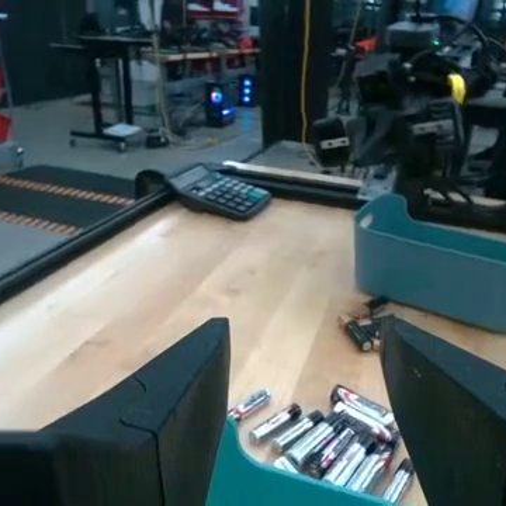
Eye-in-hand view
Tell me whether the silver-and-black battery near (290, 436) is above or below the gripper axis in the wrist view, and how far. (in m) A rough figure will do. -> down by 0.16
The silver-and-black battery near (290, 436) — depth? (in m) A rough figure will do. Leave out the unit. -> 0.31
